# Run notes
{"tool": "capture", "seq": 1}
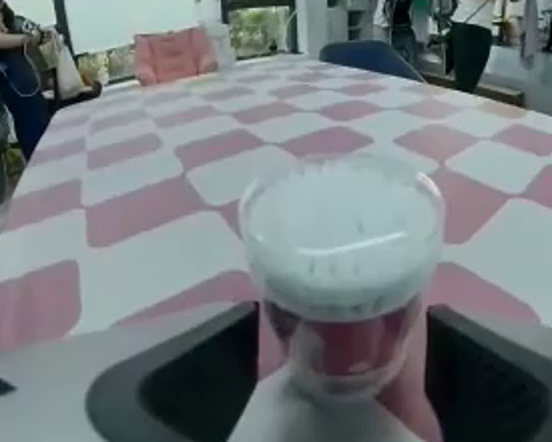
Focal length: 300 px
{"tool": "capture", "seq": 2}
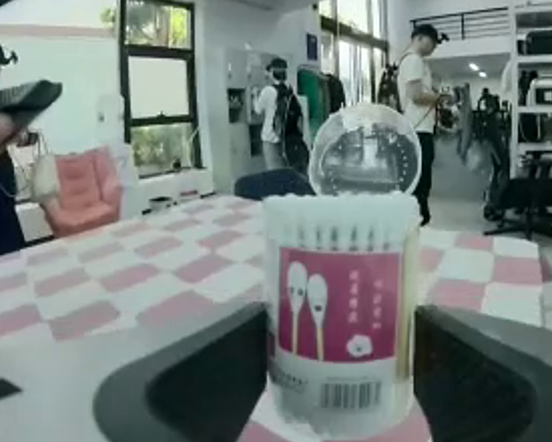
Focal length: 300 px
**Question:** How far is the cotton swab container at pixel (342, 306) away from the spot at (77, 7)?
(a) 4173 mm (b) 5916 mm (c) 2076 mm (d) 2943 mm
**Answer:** a

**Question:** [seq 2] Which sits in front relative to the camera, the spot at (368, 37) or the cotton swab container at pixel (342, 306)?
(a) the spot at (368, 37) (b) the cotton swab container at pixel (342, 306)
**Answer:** b

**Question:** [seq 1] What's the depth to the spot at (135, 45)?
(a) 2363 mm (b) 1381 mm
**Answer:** a

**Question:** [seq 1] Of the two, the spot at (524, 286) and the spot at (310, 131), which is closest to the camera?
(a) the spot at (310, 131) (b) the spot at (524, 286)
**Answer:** b

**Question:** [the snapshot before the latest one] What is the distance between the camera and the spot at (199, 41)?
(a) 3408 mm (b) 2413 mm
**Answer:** b

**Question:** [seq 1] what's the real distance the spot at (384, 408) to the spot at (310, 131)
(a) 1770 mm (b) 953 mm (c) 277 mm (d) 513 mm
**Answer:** c

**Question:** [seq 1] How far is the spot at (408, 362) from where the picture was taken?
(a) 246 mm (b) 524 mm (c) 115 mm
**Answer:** c

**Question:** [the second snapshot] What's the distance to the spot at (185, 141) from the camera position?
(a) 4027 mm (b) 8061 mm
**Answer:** a

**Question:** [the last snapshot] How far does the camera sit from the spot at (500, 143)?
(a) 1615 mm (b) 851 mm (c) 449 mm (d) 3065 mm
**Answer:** a

